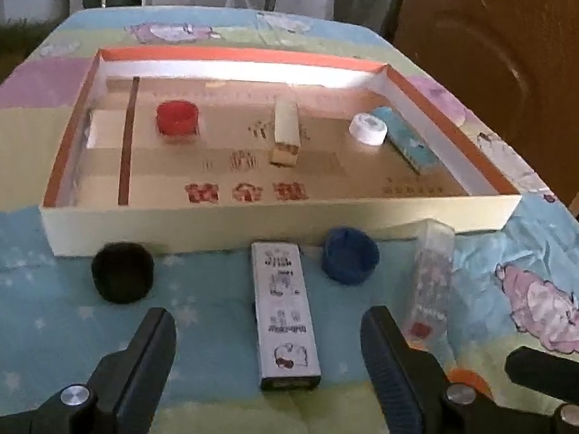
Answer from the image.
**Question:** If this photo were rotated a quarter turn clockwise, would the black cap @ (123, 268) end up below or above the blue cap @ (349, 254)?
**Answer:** above

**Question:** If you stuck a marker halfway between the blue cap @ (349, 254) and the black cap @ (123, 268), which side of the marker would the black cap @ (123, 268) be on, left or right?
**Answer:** left

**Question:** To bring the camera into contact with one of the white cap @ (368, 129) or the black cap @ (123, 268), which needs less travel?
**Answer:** the black cap

